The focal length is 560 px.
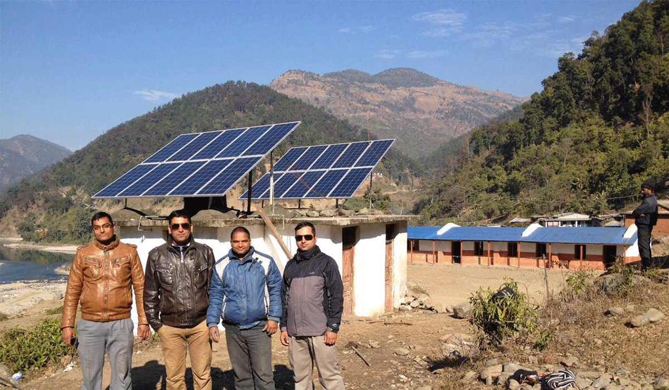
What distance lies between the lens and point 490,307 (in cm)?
704

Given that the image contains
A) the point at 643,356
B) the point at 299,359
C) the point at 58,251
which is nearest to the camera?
the point at 299,359

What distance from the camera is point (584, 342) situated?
6.95 metres

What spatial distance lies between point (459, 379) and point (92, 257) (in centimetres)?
422

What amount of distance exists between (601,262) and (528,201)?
64.0 feet

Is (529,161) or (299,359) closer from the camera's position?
(299,359)

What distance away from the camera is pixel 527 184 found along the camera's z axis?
49.4 meters

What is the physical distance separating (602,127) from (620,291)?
48.8 meters

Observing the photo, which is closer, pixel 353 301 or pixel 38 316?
pixel 353 301

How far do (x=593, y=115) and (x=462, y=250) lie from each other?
33.8 m

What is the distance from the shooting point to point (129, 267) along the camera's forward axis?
5.13 meters

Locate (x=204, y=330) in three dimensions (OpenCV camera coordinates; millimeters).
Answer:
(-1196, 1242, 5180)

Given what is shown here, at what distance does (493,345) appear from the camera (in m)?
7.20

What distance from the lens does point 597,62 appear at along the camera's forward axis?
5781 cm

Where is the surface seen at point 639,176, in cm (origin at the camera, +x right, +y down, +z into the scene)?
(2113, -129, 3909)

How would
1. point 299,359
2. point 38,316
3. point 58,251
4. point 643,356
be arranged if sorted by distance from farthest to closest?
point 58,251
point 38,316
point 643,356
point 299,359

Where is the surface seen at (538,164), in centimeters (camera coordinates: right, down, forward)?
(1852, -281, 5125)

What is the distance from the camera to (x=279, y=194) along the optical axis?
53.0 ft

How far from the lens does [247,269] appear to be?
5059 mm

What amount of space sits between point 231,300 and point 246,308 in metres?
0.16

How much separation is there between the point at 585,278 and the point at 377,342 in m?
3.68

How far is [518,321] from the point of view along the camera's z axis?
6.91m
